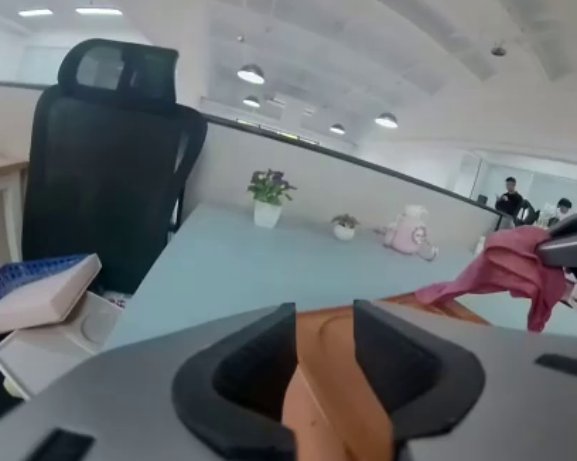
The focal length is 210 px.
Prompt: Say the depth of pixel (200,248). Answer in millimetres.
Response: 396 millimetres.

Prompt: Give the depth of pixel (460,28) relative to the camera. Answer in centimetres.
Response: 166.6 centimetres.

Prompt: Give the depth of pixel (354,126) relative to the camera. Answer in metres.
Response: 5.473 metres.

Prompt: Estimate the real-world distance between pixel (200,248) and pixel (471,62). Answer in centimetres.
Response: 473.8 centimetres.

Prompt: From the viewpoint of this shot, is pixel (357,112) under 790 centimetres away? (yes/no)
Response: Yes.

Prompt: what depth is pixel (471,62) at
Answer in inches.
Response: 85.1 inches.

